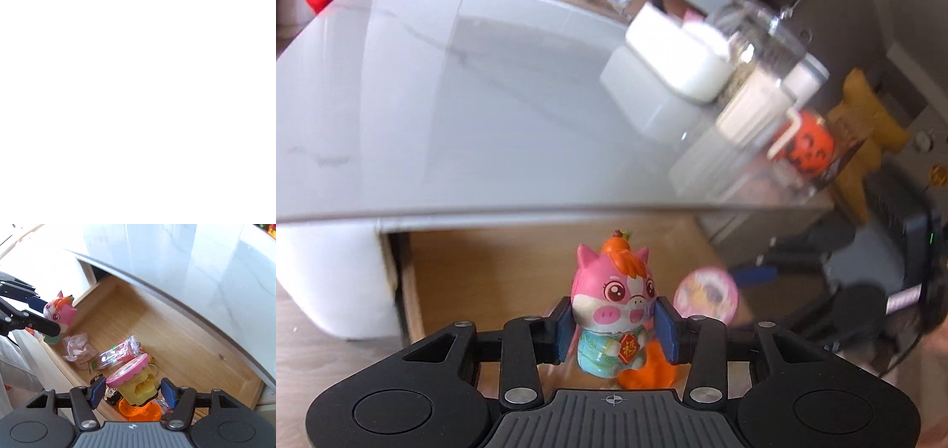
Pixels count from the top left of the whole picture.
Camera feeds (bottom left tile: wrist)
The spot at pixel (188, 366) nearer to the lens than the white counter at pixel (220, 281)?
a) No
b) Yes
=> a
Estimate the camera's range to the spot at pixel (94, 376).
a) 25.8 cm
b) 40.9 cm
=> a
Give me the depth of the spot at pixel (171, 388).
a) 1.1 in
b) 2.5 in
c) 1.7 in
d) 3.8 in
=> d
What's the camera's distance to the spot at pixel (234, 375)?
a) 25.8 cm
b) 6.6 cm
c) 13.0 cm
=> a
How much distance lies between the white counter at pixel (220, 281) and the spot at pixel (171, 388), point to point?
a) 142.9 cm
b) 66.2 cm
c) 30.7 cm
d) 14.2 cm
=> d
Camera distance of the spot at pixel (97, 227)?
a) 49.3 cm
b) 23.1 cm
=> b
